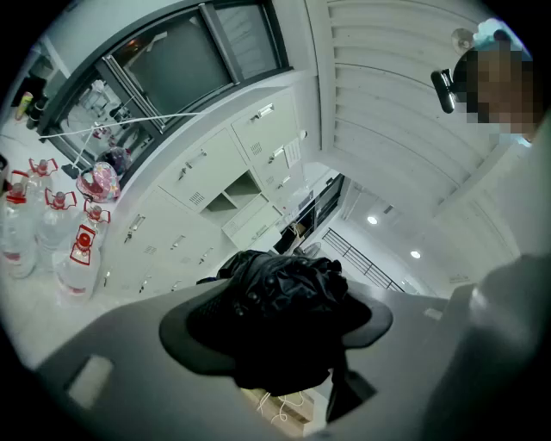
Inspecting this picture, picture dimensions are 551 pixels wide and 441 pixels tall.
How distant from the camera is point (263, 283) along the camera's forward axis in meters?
0.086

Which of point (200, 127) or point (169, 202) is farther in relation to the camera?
point (169, 202)

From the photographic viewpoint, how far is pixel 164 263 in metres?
0.708

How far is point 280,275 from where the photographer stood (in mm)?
91

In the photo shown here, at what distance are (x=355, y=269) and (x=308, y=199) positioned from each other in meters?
4.840

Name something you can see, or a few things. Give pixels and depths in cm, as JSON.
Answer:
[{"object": "umbrella", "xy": [281, 294], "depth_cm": 8.2}]

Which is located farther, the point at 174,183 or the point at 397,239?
the point at 397,239

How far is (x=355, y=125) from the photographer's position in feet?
4.240

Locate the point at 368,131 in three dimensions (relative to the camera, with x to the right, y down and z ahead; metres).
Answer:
(1.119, -1.067, 1.217)

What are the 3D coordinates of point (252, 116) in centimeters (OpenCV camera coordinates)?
(-12.1, -51.8, 55.6)

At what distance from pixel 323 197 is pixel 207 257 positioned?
3.772m

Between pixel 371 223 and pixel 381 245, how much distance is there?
125.6cm

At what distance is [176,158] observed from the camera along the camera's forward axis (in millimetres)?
449

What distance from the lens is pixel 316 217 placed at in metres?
4.623

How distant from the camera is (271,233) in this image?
4.434 ft

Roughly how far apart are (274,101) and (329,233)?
20.077ft

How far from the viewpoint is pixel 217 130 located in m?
0.496

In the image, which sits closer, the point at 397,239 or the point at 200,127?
the point at 200,127
